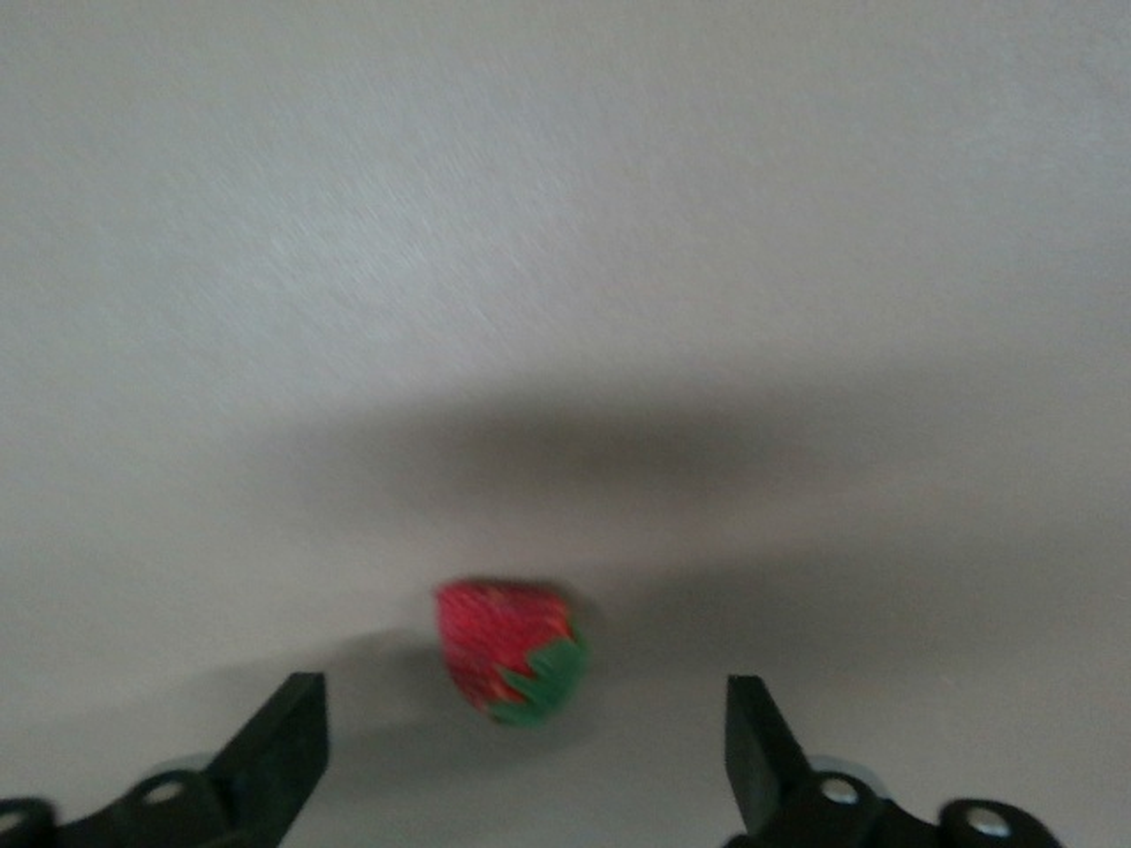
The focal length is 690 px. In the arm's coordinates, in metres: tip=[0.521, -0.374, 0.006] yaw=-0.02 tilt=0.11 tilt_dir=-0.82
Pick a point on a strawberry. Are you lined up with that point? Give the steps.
Strawberry: at (516, 652)
Spot straight below the gripper: (528, 690)
Gap right in the image ≈ -0.002 m
Gap up in the image ≈ 0.014 m
Image right, in the arm's axes = (cos(yaw), sin(yaw)) = (cos(-0.02), sin(-0.02)) = (1.000, -0.020)
Image up, in the arm's axes = (-sin(yaw), cos(yaw)) = (0.020, 1.000)
Move = gap right · image right + gap up · image up = -0.002 · (1.000, -0.020) + 0.014 · (0.020, 1.000) = (-0.002, 0.014) m
New position = tip + move = (0.521, -0.374) + (-0.002, 0.014) = (0.519, -0.360) m
Length of the move = √((-0.002)² + 0.014²) = 0.014 m
Lined up (within 0.02 m)? 0.014 < 0.02, so yes
